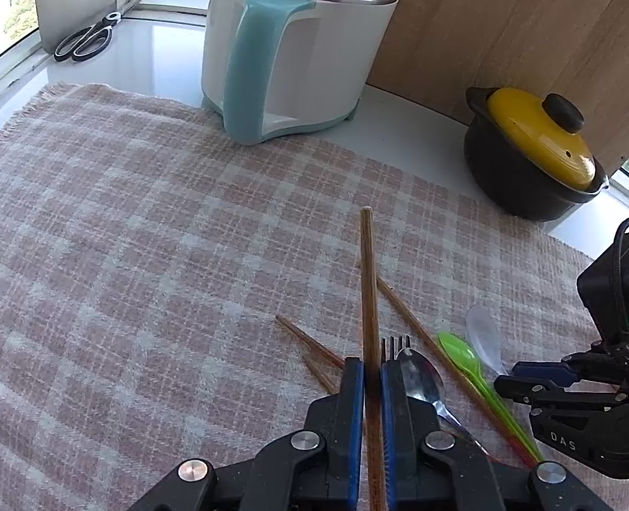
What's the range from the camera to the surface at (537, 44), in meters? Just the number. 0.310
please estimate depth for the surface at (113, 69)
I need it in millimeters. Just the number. 356
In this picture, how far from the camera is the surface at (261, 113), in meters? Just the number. 0.254
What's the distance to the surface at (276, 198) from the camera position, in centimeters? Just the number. 28.5
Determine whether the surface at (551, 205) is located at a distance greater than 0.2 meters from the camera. Yep.
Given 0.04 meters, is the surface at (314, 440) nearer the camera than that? Nope.
